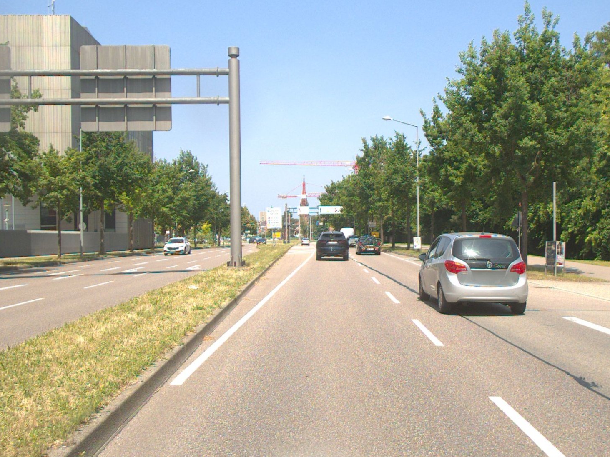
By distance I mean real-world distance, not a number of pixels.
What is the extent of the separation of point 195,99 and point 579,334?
57.3 feet

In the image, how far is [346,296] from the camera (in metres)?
16.9

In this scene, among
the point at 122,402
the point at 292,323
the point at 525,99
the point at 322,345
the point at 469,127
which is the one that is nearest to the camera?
the point at 122,402

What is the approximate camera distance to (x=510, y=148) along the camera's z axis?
88.1ft

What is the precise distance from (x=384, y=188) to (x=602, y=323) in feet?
151

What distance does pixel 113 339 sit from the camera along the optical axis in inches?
327

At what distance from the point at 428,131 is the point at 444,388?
102 feet

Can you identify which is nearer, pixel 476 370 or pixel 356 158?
pixel 476 370

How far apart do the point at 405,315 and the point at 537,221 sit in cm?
3495

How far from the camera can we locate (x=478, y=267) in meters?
12.5

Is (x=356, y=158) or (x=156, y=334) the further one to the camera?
(x=356, y=158)

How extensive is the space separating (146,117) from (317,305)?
1309cm

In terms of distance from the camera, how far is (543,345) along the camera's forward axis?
948 cm

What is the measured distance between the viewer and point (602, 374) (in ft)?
24.5

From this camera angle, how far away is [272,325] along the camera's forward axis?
446 inches

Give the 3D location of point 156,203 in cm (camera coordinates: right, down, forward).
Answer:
(-1536, -253, 7041)

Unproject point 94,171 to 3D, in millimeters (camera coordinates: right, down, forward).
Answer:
(-16695, -4345, 54086)

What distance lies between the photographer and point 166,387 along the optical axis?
6.74 m

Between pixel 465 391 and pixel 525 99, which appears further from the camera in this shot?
pixel 525 99

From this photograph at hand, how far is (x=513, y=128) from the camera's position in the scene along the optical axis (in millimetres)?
24805

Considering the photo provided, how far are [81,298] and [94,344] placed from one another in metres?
9.03

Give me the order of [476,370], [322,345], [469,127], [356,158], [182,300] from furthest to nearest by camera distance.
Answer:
[356,158] → [469,127] → [182,300] → [322,345] → [476,370]

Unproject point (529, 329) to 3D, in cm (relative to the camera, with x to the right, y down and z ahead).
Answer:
(375, 161, 1112)
